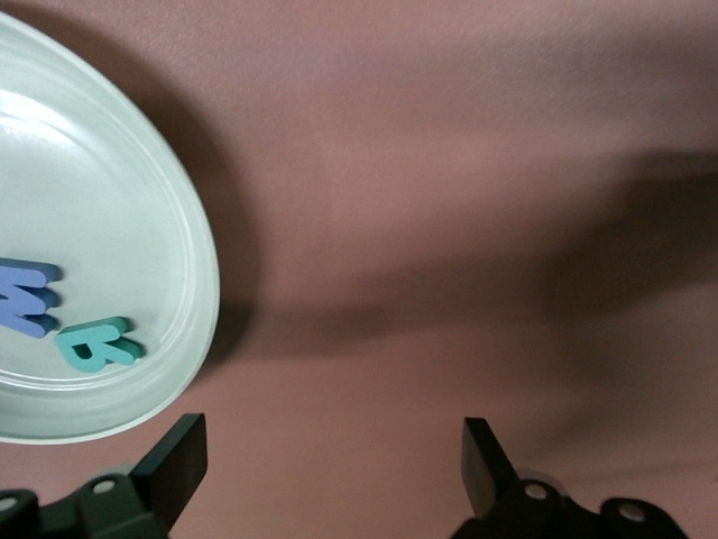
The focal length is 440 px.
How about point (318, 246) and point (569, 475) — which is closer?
point (318, 246)

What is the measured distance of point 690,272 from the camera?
22.0 cm

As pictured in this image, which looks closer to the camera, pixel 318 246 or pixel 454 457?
pixel 318 246

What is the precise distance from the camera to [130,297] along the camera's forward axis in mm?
210

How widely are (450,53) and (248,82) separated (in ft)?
0.271

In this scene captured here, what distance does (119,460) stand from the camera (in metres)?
0.265

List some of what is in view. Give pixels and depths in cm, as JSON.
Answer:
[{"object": "teal letter", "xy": [99, 344], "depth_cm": 21.3}]

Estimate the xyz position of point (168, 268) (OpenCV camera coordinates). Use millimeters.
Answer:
(-91, -3, 204)

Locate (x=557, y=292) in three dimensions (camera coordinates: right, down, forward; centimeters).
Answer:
(10.0, 0.9, 22.3)

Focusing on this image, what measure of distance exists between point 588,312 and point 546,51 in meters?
0.131

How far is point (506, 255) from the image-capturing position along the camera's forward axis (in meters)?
0.213

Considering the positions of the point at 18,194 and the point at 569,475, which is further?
the point at 569,475

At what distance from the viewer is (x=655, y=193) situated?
0.662 feet

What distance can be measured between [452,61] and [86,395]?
0.242 meters

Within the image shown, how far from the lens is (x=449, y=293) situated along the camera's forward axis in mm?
221

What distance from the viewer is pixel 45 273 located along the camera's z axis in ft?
0.648

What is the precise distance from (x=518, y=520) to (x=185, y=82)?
18.7 centimetres

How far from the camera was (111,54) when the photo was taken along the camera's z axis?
0.558ft
